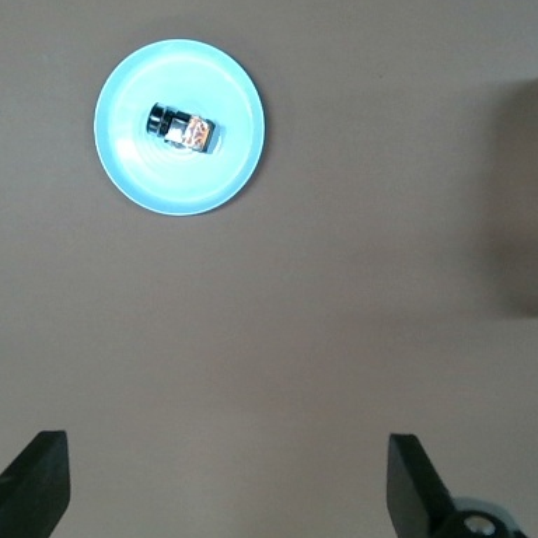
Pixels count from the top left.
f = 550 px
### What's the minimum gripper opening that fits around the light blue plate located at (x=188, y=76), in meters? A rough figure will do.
0.19 meters

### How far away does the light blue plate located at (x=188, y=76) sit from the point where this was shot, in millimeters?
586 millimeters

